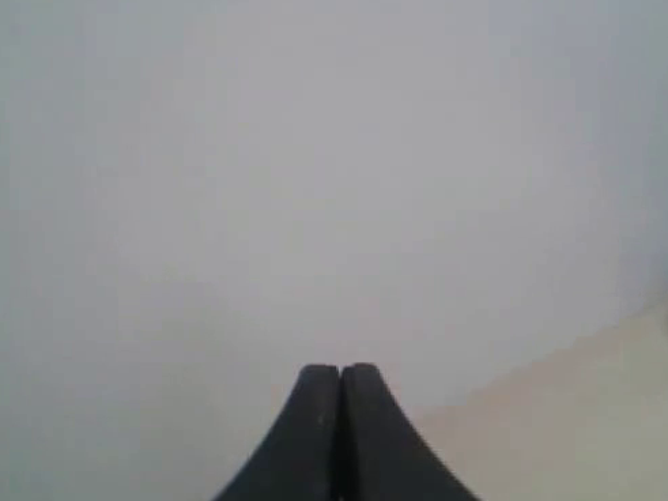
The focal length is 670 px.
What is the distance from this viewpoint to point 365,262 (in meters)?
0.608

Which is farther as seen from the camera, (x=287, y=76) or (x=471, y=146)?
(x=471, y=146)

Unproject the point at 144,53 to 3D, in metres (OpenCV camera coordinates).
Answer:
(-0.143, -0.149, 0.504)

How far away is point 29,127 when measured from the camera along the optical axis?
1.668 ft

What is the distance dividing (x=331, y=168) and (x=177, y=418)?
0.871 feet

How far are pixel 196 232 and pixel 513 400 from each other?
32.8 cm

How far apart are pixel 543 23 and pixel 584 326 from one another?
0.296 m

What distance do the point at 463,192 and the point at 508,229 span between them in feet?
0.193

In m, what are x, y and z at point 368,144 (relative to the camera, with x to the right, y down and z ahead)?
(0.029, -0.090, 0.567)

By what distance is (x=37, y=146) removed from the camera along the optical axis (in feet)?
1.687

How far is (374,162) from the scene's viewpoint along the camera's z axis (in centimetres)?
57.6

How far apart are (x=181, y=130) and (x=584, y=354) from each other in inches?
16.79

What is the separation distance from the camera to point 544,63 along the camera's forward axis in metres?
0.590

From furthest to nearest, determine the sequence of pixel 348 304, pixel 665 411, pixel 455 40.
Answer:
pixel 348 304 > pixel 455 40 > pixel 665 411

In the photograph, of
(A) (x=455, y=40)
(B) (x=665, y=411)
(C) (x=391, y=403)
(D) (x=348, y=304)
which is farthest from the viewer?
(D) (x=348, y=304)

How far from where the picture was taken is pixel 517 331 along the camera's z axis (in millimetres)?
666

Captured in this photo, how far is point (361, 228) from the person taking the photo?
1.944ft

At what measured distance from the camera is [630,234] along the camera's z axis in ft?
2.138

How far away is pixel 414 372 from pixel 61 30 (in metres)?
0.431

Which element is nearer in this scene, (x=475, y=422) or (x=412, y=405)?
(x=475, y=422)

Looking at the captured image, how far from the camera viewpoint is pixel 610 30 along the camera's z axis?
0.587 meters

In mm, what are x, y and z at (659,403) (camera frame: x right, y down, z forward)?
(254, 119, 534)

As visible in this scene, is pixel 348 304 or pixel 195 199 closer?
pixel 195 199
